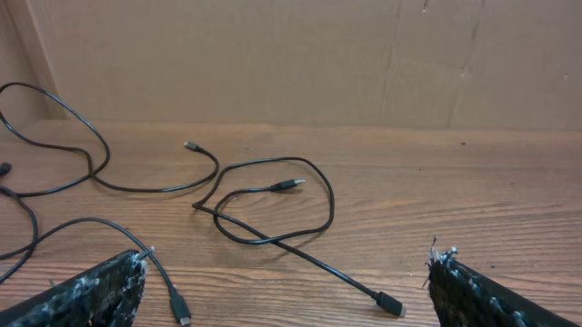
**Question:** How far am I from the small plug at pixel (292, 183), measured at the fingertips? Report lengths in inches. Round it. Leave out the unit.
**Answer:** 13

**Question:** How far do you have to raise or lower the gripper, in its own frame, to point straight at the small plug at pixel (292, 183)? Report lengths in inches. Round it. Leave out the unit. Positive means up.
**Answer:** -5

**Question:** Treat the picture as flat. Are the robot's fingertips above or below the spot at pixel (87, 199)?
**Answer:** below

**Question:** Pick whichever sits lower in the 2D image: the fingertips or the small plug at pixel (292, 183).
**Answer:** the fingertips

